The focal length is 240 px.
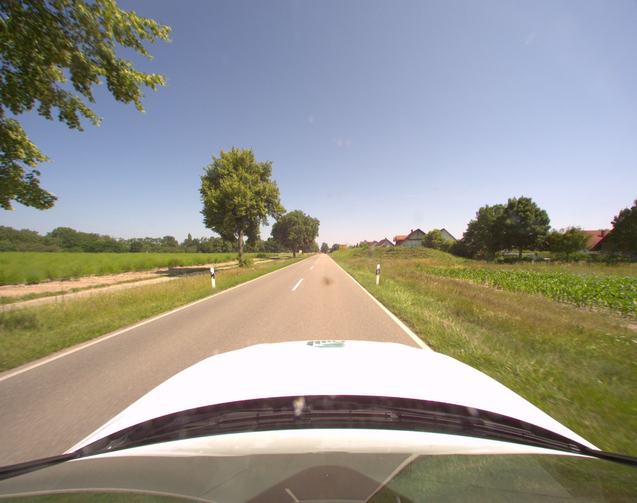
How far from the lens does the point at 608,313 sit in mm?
6672

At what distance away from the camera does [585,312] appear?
6770 millimetres

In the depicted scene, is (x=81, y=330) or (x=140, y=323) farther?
(x=140, y=323)

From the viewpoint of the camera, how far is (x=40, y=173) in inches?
189

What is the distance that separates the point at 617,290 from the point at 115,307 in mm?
17429

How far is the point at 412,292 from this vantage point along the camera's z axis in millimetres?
8082

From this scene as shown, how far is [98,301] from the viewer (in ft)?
23.7

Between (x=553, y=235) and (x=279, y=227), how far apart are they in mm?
50037

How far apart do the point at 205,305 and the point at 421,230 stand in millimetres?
71203

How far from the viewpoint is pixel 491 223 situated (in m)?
44.3

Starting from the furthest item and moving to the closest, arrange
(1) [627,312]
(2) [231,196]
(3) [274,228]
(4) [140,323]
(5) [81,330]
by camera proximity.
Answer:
(3) [274,228], (2) [231,196], (1) [627,312], (4) [140,323], (5) [81,330]

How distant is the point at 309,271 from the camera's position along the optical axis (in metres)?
18.6

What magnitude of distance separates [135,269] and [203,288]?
17246 mm

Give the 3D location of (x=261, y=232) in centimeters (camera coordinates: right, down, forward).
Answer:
(-675, -185, 2617)

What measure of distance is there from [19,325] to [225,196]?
1449 centimetres

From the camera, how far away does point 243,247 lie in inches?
860

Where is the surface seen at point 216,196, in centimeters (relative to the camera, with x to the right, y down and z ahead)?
(-793, -396, 1774)

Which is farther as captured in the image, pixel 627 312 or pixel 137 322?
pixel 627 312

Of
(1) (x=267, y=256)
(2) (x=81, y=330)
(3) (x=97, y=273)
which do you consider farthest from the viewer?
(1) (x=267, y=256)

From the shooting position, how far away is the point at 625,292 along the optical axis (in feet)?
26.9

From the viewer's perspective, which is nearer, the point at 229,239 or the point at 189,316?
the point at 189,316

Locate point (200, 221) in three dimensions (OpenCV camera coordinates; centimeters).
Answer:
(-915, -210, 1776)

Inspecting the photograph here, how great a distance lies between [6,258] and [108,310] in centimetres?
3620
